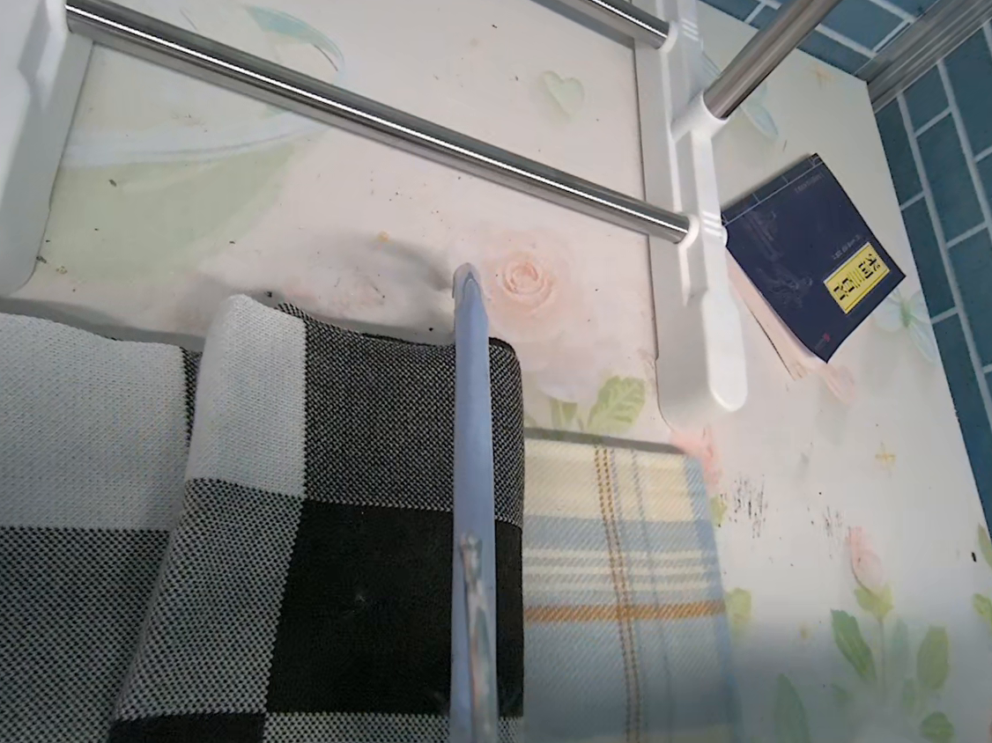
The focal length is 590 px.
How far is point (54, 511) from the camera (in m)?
0.215
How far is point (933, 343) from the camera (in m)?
0.549
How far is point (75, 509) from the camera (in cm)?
21.8
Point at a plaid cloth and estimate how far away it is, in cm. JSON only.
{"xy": [59, 650], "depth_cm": 20.4}
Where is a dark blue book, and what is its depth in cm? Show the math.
Position in the image: (810, 253)
Edges: (761, 185), (860, 322)
Apparent span = √((860 - 761)² + (322 - 185)²) = 169 px
True span ≈ 13.3 cm
Depth = focal length × true span / apparent span = 590 × 13.3 / 169 = 46.4 cm
